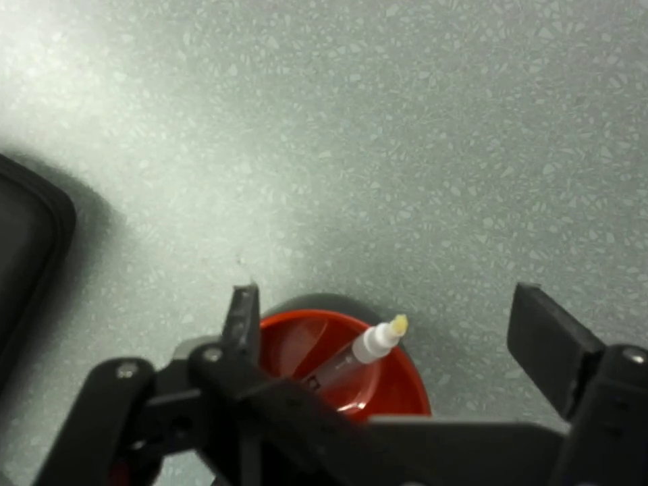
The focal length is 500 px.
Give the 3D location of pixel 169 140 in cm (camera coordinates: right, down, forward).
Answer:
(-8.7, -5.8, 27.5)

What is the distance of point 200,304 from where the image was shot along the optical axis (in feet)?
0.923

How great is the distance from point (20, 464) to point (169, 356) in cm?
12.2

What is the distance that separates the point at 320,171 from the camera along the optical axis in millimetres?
272

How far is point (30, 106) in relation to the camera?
27.9cm

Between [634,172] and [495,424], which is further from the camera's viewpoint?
[634,172]

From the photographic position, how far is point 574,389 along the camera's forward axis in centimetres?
13.3

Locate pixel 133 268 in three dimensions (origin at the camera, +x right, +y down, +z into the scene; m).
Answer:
(-0.112, 0.015, 0.282)

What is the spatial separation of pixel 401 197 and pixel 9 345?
0.223 metres

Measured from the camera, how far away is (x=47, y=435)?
0.963 ft

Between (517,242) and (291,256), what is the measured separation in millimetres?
120

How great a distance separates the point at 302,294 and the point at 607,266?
0.524 feet

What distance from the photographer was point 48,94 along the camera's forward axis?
27.7cm

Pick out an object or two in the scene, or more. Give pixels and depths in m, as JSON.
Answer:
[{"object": "pen", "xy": [356, 354], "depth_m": 0.183}]

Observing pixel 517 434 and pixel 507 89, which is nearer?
pixel 517 434

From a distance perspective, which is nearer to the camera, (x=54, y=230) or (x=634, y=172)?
(x=54, y=230)

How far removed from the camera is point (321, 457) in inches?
3.12

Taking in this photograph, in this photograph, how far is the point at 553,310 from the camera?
0.145 m
